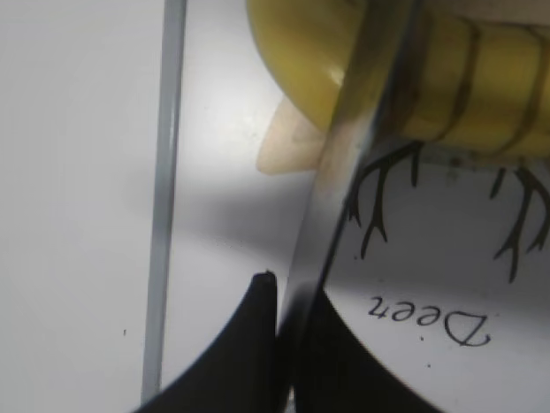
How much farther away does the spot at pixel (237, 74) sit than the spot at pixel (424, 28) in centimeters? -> About 3.8 centimetres
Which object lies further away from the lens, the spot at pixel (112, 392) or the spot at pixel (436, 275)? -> The spot at pixel (112, 392)
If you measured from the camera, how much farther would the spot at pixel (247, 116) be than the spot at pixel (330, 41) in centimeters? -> About 3.7 centimetres
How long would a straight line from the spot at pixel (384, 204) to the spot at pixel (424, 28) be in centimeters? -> About 6.3 centimetres
